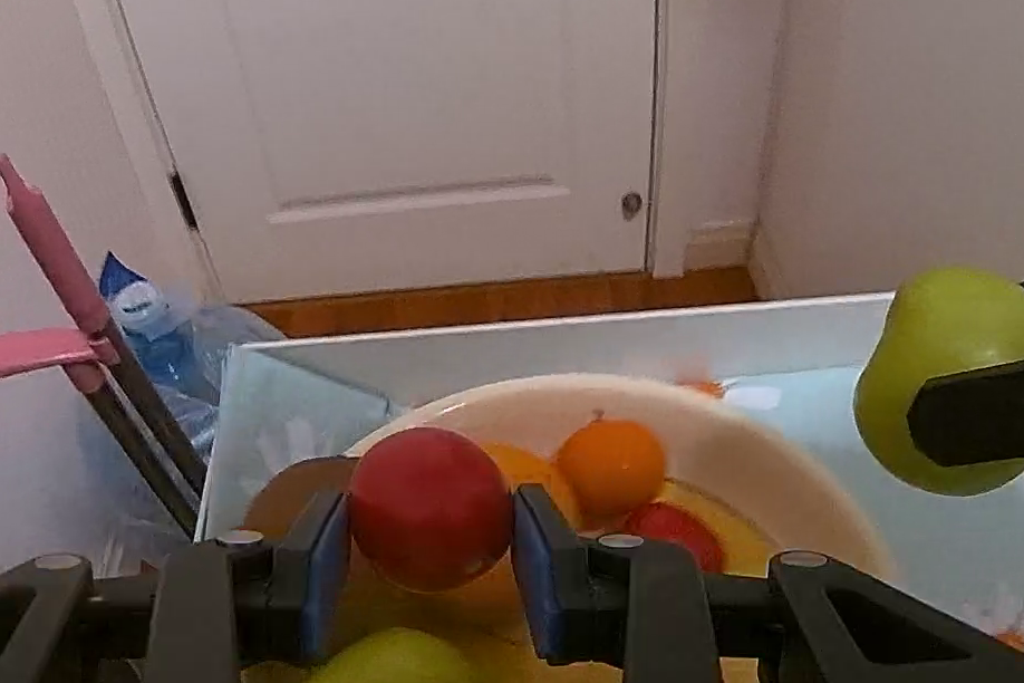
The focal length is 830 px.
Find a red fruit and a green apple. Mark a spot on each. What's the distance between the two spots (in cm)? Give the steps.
Red fruit: pixel (428, 504), depth ≈ 14.1 cm
Green apple: pixel (397, 681), depth ≈ 19.1 cm
Offset across the image ≈ 5.8 cm
Depth offset = 19.1 - 14.1 = 5.0 cm
Straight-line distance = √(offset across the image² + depth offset²) = √(5.8² + 5.0²) = 7.7 cm
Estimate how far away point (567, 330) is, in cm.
29.5
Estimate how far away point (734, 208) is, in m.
1.347
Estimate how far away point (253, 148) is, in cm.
125.9
